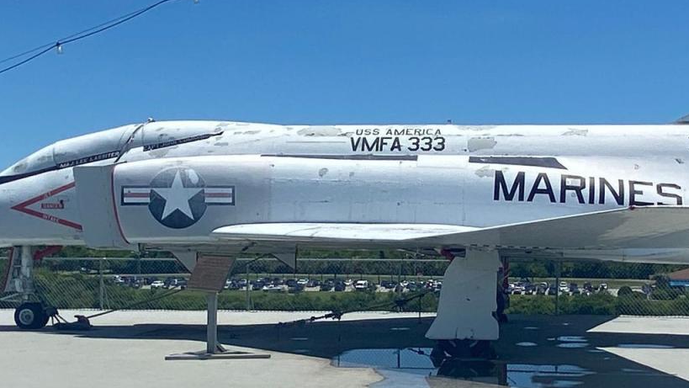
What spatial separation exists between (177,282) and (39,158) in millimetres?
6613

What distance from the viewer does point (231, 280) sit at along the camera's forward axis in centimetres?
2093

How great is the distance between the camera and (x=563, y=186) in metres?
13.2

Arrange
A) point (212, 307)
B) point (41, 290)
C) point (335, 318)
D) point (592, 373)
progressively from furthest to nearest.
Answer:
point (41, 290) > point (335, 318) > point (212, 307) > point (592, 373)

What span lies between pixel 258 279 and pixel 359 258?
2826 mm

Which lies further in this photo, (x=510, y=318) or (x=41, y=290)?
(x=41, y=290)

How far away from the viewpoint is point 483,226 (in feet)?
43.3

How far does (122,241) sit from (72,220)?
100 cm

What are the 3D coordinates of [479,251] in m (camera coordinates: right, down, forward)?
(1.77, 0.74, 11.43)

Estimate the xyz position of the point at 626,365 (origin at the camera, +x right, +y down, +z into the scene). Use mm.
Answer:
(3659, 2223, 11021)

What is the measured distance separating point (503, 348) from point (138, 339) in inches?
233

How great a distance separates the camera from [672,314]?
1869 cm

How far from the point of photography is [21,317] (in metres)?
16.2

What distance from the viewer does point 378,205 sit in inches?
537

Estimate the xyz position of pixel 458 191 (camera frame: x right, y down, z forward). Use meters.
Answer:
(1.74, -0.04, 13.46)

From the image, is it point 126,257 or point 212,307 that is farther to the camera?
point 126,257

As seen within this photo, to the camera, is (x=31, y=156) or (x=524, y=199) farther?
(x=31, y=156)

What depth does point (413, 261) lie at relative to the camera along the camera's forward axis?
18.1 meters

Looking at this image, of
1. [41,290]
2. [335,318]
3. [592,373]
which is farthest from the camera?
[41,290]

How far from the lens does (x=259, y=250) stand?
15225 millimetres

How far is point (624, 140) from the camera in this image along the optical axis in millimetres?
13955

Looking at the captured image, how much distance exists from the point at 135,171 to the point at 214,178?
142 cm

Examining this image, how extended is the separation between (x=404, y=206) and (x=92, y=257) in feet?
34.4
